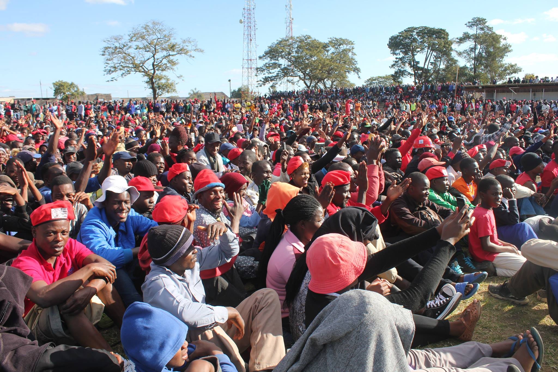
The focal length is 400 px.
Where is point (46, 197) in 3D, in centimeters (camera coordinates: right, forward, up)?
(-268, 456, -14)

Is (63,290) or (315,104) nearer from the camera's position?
(63,290)

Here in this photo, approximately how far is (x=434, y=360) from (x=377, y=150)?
10.5ft

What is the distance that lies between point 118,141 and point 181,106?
21.8m

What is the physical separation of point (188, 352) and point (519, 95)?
34.0m

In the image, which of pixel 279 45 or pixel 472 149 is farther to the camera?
pixel 279 45

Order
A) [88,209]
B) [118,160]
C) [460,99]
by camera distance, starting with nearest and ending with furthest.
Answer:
[88,209] → [118,160] → [460,99]

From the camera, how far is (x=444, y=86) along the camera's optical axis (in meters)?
32.1

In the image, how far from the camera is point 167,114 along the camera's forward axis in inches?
962

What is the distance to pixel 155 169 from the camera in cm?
533

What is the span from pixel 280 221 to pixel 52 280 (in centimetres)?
182

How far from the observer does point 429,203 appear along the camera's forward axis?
4852 millimetres

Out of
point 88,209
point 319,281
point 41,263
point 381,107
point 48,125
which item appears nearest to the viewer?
point 319,281

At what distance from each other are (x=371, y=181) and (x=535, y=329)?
2.67 metres

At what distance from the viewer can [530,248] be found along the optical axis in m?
3.25

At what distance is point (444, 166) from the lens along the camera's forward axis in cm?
674

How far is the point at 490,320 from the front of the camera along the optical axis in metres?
3.58

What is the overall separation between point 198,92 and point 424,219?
68.4 m

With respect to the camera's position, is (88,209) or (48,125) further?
(48,125)

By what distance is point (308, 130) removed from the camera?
10.1m

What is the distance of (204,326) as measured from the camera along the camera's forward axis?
7.79 feet

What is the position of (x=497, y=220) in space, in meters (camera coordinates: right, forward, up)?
(2.64, 4.78, -0.41)

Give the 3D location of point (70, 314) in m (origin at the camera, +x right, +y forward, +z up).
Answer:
(-1.43, 2.72, -0.89)
